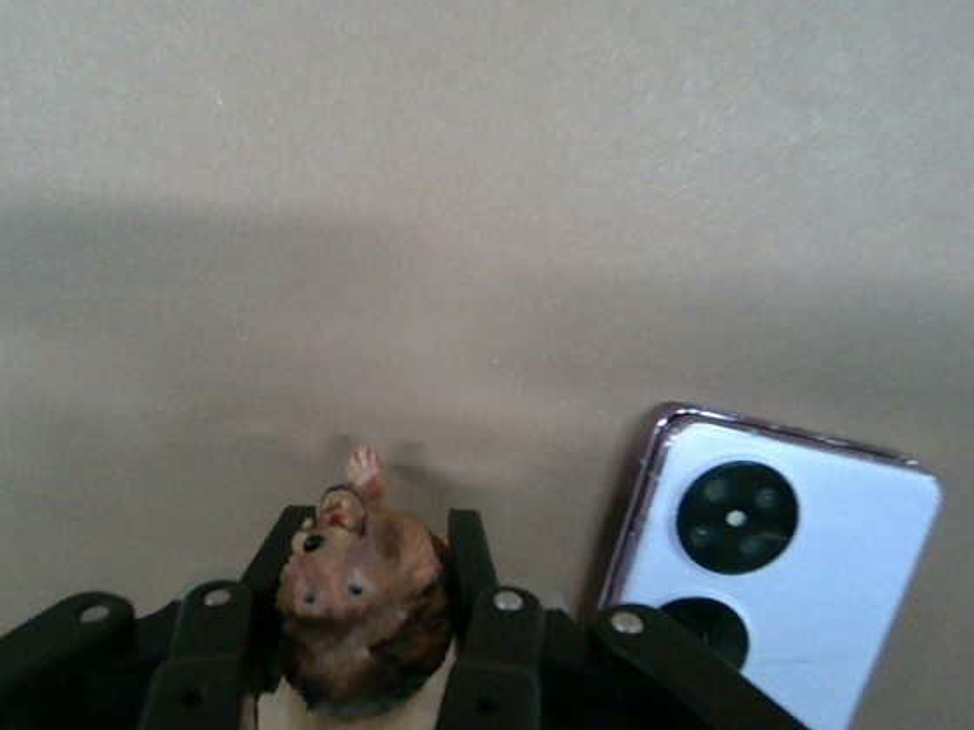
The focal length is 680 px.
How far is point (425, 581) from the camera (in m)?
0.118
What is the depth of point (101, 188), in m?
0.174
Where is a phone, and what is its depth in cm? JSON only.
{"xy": [783, 564], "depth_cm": 17.2}
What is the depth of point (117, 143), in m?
0.172
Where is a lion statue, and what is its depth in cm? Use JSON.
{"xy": [362, 583], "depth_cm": 11.1}
